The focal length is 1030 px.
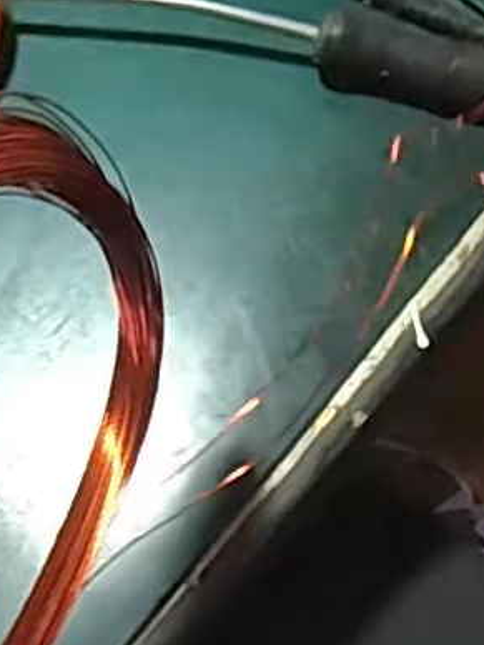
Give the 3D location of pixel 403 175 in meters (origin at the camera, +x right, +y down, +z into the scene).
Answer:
(0.067, -0.060, 0.423)

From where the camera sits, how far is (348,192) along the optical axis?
423 millimetres

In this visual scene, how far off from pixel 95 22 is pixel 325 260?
14.6cm

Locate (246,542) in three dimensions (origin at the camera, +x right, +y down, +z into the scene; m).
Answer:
(0.002, 0.083, 0.382)

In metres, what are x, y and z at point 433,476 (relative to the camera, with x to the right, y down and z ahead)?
(0.216, 0.174, 1.143)

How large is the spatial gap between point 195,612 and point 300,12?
0.256m

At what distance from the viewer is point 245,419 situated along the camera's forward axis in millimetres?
386

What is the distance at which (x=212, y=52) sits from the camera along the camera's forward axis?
1.473 ft

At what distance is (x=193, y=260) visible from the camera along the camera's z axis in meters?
0.413

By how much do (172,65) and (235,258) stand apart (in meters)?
0.094

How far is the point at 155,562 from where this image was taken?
367 mm

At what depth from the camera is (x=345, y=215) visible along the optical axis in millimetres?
420

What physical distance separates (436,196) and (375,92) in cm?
5.3

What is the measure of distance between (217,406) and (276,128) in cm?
12.6

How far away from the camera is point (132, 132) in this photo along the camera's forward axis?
1.426 feet

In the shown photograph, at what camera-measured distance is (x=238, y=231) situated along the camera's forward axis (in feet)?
1.376

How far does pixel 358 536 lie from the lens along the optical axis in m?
0.635

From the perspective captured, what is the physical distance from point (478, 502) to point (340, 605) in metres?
0.553
